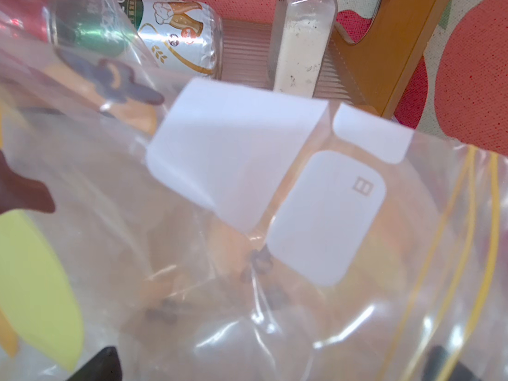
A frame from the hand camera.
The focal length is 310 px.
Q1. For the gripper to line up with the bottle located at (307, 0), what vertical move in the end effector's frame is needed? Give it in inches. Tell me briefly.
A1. Roughly 4.0 inches up.

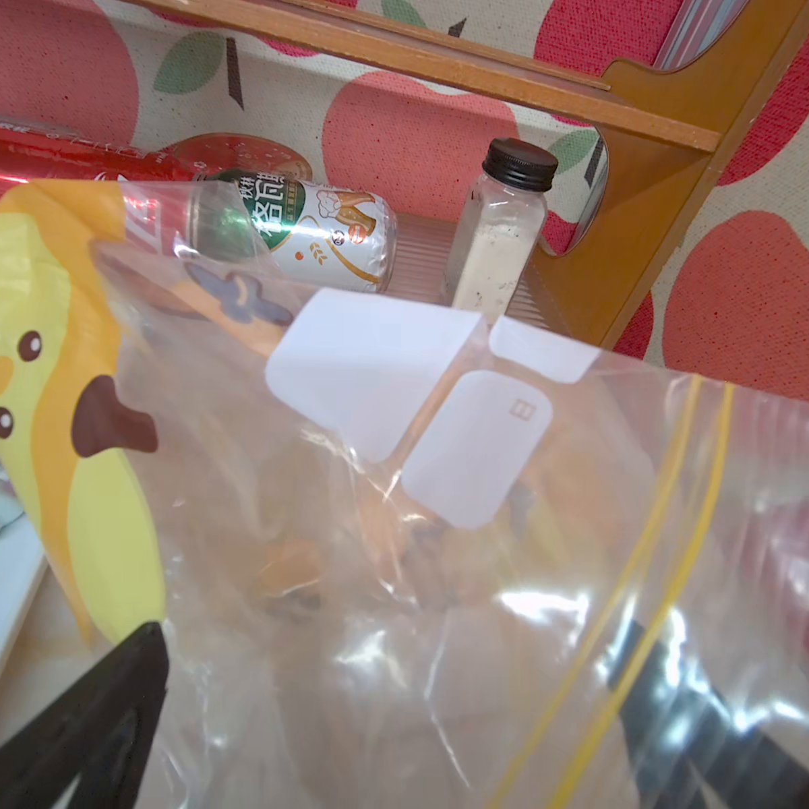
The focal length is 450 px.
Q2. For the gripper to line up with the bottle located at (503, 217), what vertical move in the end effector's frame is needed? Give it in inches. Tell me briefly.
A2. Roughly 2.1 inches up.

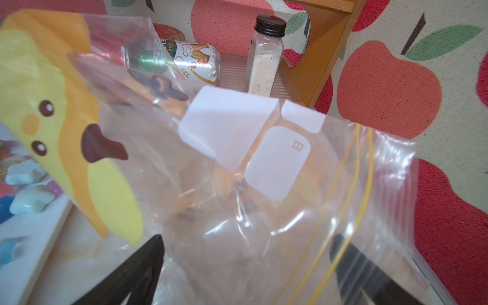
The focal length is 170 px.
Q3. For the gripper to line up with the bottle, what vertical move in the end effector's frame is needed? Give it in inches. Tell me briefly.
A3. Roughly 4.1 inches up.

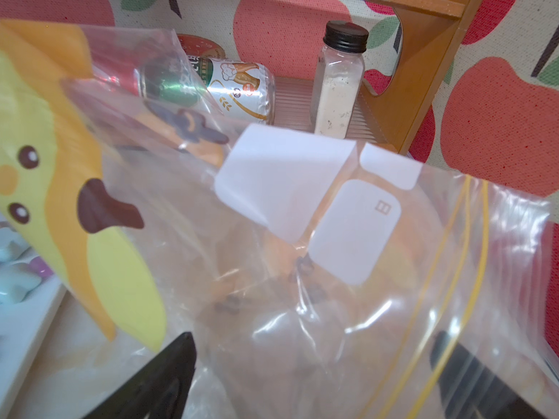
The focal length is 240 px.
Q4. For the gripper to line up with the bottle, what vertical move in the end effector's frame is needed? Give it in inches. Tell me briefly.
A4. Roughly 4.0 inches up.

